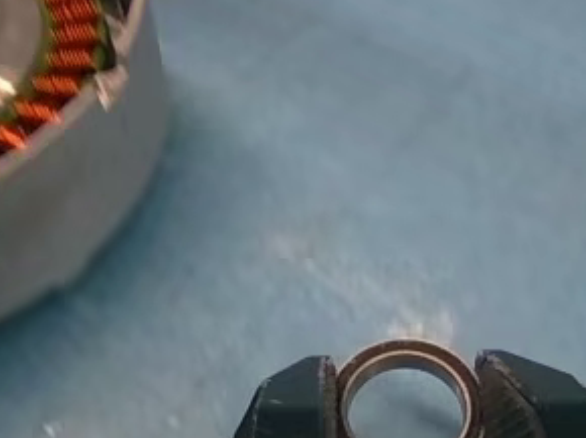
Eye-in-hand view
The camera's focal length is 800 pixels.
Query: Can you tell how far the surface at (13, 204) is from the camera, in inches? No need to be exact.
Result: 4 inches
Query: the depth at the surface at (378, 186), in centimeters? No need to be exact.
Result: 15 centimeters
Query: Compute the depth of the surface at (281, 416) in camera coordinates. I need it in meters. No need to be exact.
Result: 0.08 meters
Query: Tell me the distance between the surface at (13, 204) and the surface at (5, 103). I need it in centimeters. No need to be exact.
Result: 2 centimeters
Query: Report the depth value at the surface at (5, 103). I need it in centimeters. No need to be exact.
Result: 12 centimeters
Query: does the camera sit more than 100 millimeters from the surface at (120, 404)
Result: Yes
